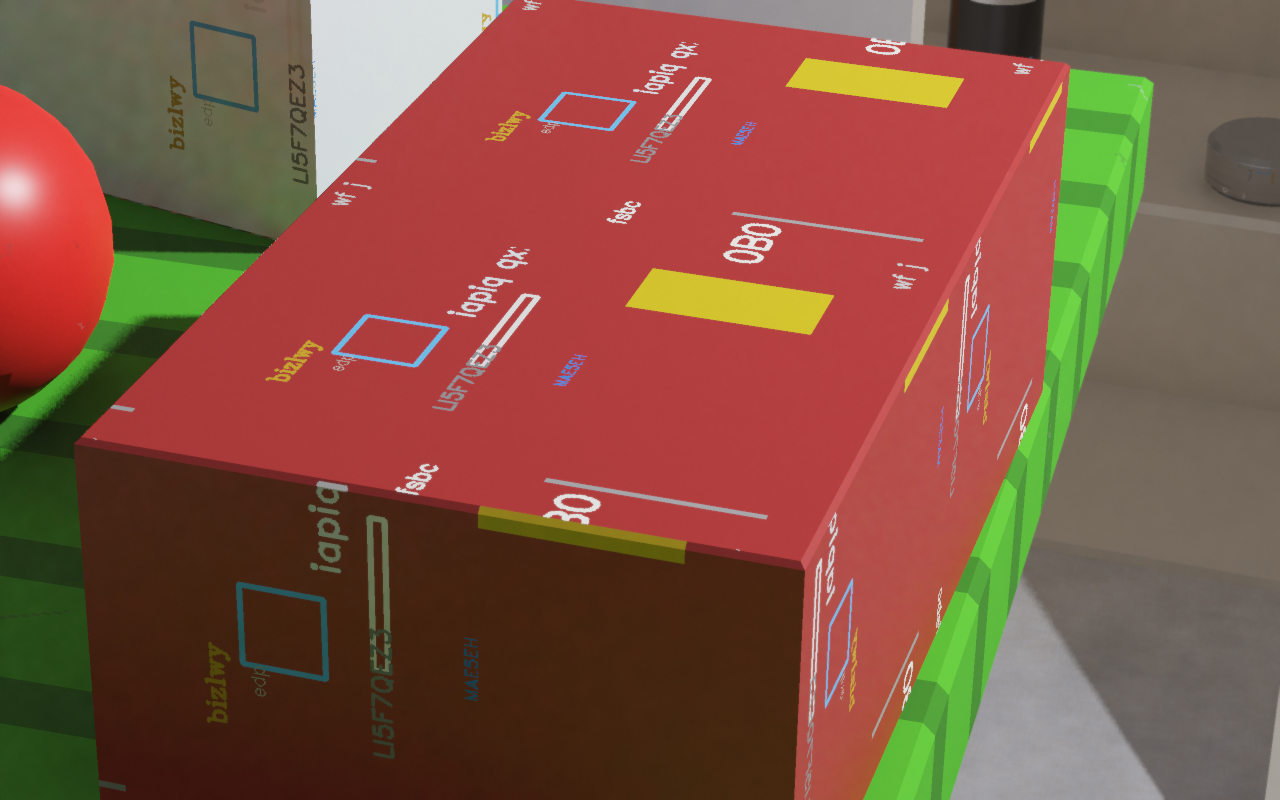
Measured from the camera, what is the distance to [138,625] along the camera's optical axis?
0.43 m

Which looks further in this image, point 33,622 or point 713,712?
point 33,622

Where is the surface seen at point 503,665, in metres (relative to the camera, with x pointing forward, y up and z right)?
(0.415, -0.034, -0.018)

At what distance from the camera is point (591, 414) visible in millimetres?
428

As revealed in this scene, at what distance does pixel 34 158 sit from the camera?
1.755 ft

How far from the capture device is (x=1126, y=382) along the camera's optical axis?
8.495 feet

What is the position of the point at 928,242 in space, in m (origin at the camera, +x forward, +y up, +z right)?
(0.478, 0.024, 0.043)

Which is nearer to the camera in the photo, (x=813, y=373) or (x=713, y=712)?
(x=713, y=712)

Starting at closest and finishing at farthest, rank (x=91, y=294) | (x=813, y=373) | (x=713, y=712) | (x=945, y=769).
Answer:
1. (x=713, y=712)
2. (x=813, y=373)
3. (x=945, y=769)
4. (x=91, y=294)

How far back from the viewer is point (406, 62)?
0.63 metres

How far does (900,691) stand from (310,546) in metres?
0.10

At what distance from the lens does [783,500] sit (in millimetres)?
409

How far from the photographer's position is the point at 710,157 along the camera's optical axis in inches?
19.89

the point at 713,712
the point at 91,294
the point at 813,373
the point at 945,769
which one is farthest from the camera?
the point at 91,294

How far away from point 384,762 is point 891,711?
83 millimetres

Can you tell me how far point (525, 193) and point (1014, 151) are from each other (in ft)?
0.26

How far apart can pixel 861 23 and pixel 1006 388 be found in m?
1.55

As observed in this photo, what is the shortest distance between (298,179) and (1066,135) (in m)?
0.17

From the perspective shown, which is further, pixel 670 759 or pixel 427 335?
pixel 427 335

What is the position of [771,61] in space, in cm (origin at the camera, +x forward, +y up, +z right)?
(54.1, 5.7, 2.2)

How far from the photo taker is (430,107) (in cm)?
52.1

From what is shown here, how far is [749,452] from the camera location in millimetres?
420
